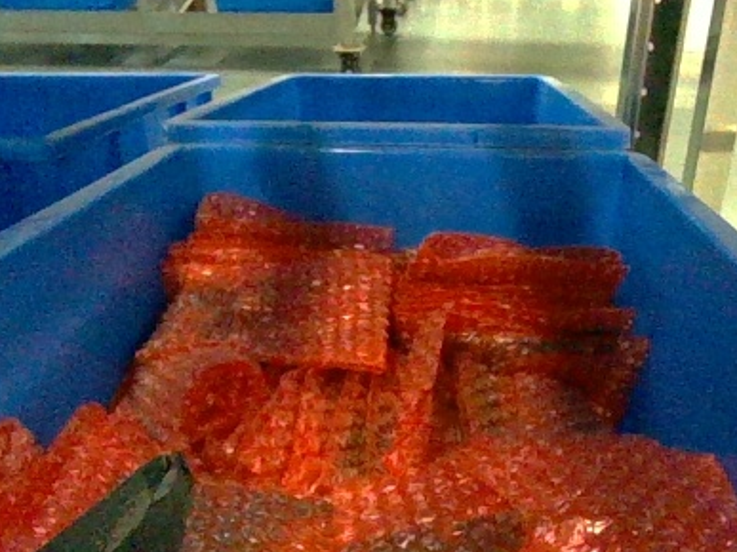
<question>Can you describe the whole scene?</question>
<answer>A large blue bin in the foreground holds a pile of items wrapped in red bubble wrap. Other blue bins sit behind it and to the left, with a pale floor and part of a wheeled frame in the background. A dark object pokes in at the lower left.</answer>
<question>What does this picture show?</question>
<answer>It shows a blue plastic bin holding many packages in red bubble wrap, with more blue bins nearby.</answer>
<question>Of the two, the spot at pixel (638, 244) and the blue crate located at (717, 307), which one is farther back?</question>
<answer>The spot at pixel (638, 244).</answer>
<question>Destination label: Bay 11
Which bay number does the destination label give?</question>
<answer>The label gives bay 11.</answer>
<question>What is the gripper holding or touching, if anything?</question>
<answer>Nothing clearly visible</answer>
